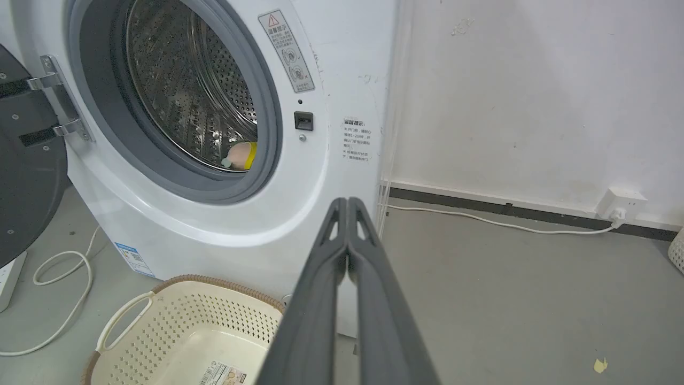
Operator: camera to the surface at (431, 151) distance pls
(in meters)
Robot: 0.828 m
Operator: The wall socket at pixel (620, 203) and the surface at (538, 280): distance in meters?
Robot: 0.374 m
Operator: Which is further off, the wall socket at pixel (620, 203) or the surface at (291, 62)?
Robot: the wall socket at pixel (620, 203)
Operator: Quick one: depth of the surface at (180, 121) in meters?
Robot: 0.560 m
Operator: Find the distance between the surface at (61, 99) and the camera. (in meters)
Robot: 0.397 m
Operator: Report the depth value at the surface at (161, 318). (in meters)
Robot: 0.500 m
